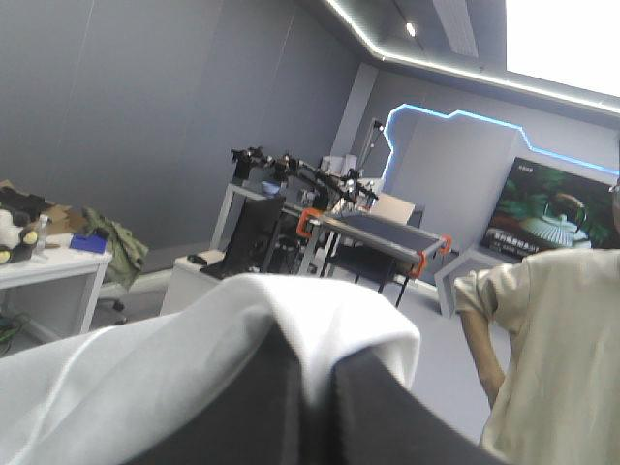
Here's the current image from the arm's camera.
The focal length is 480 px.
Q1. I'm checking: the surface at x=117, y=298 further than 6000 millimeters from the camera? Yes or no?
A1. no

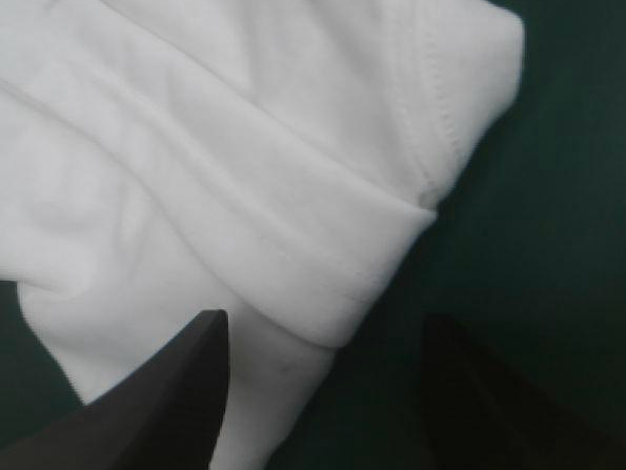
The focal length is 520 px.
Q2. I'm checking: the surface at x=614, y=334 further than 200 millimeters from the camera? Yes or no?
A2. no

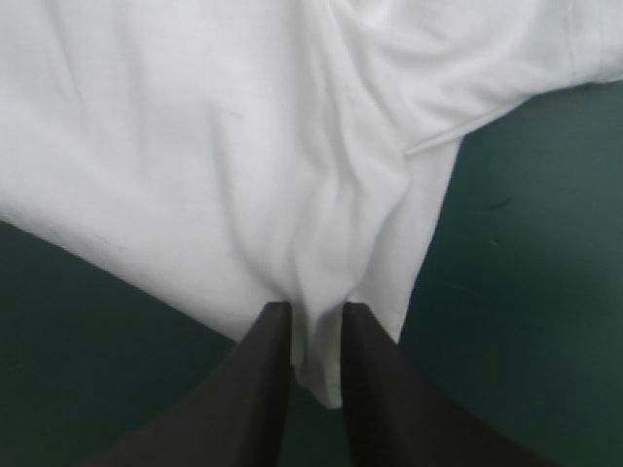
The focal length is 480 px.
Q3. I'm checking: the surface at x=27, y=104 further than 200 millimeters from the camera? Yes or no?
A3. no

